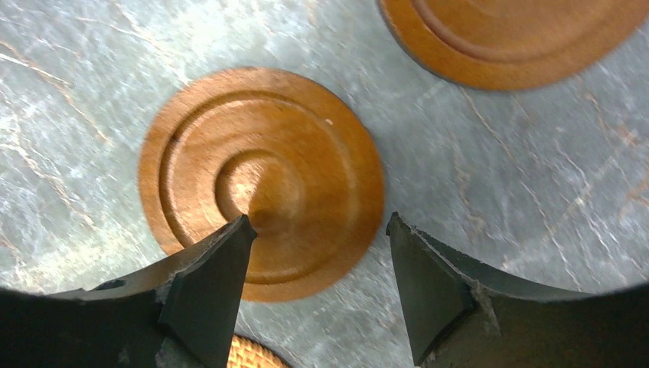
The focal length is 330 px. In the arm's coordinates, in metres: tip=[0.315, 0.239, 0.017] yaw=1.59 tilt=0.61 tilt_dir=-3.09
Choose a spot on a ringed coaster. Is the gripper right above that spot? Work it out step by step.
Ringed coaster: pixel (260, 149)
Going straight down, the gripper lands at: (319, 218)
Error right in the image: about -0.026 m
Error up in the image: about 0.033 m
Image right, in the arm's axes = (cos(yaw), sin(yaw)) = (cos(1.59), sin(1.59)) = (-0.019, 1.000)
Image up, in the arm's axes = (-sin(yaw), cos(yaw)) = (-1.000, -0.019)
Move = error right * image right + error up * image up = -0.026 * (-0.019, 1.000) + 0.033 * (-1.000, -0.019) = (-0.033, -0.027) m
Target = tip + move = (0.315, 0.239) + (-0.033, -0.027) = (0.282, 0.212) m
Length of the move = sqrt((-0.033)^2 + (-0.027)^2) = 0.043 m
Lined up (within 0.02 m)? 0.043 >= 0.02, so no
